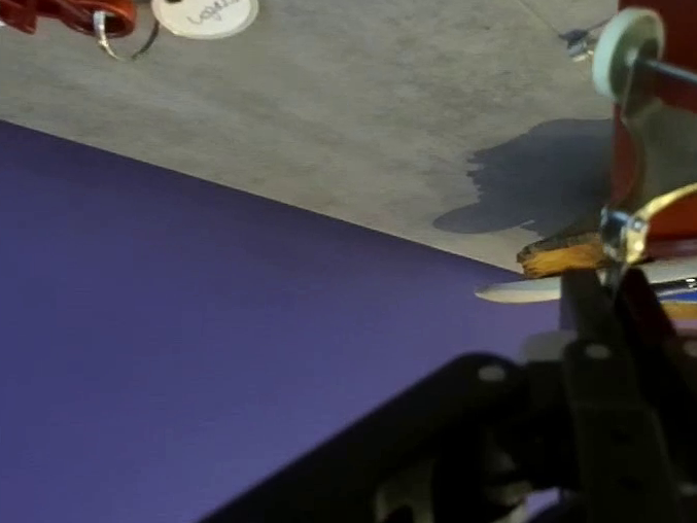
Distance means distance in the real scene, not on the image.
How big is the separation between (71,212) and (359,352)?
0.199m

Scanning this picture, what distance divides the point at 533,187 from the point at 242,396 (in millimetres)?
200

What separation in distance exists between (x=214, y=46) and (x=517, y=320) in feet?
1.361

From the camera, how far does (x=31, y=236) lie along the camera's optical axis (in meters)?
0.360

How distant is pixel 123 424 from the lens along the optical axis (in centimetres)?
38.6

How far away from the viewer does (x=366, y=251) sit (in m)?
0.504

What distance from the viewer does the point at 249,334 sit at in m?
0.438

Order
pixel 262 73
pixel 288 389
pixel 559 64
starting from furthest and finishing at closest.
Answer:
pixel 288 389 → pixel 262 73 → pixel 559 64

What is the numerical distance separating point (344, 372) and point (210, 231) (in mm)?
128

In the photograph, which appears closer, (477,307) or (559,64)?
(559,64)

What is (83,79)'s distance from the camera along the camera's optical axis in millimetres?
307

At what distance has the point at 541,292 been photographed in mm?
439

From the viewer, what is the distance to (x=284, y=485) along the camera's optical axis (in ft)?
0.318

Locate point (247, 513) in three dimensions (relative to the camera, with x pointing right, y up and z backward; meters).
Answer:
(-0.011, -0.030, -0.093)

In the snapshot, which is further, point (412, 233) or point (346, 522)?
point (412, 233)

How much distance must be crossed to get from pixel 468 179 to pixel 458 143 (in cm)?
5.3

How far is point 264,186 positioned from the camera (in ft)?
1.419

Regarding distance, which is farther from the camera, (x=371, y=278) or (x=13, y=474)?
(x=371, y=278)

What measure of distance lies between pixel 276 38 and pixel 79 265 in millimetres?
164

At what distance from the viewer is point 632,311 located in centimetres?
13.3

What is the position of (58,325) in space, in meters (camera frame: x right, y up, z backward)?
(-0.128, -0.028, -0.367)

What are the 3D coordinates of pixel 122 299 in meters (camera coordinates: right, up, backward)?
(-0.107, -0.018, -0.388)

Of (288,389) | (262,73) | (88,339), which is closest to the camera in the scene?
(262,73)
